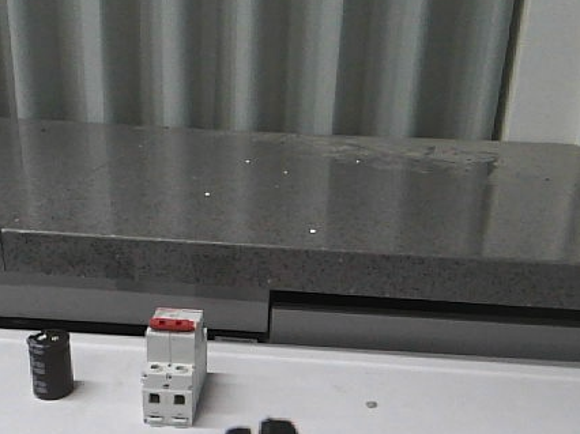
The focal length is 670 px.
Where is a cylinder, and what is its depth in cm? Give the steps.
Position in the image: (51, 343)
Opposite edges: (47, 329), (54, 398)
Span in pixels = √((54 - 47)² + (398 - 329)²) = 69 px
Actual span ≈ 5.3 cm
Depth = focal length × actual span / span in pixels = 670 × 5.3 / 69 = 51.5 cm
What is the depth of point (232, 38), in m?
1.038
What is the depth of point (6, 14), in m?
1.055
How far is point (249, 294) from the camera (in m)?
0.586
